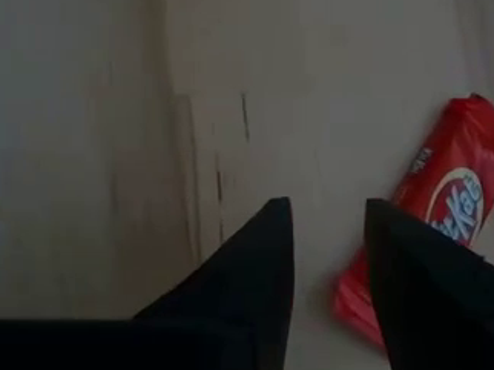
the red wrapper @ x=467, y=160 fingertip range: 8 cm
